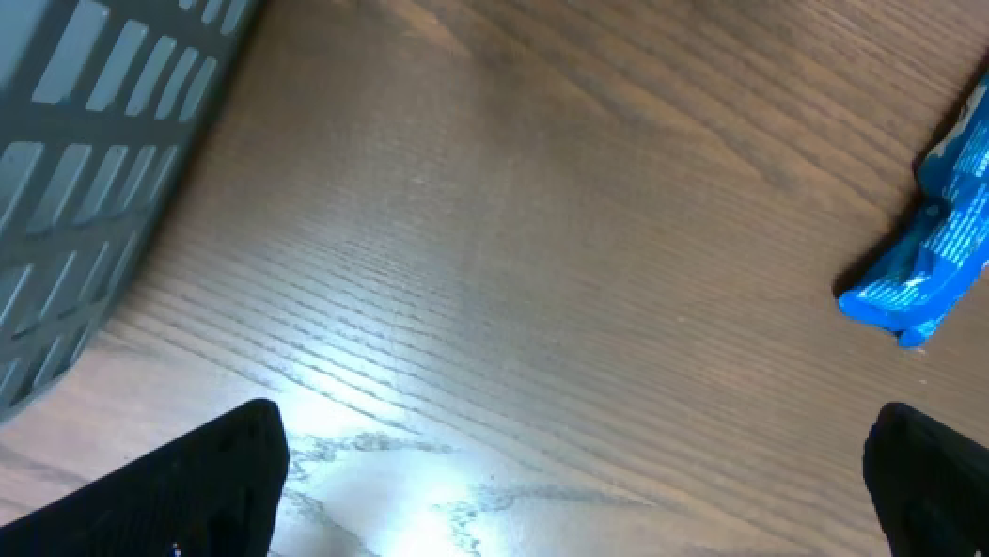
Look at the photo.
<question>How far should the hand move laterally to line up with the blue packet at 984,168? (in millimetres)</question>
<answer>right 205</answer>
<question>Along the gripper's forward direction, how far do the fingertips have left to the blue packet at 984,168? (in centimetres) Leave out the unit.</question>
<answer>21.0</answer>
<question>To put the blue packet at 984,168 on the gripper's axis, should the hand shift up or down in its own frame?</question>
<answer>down</answer>
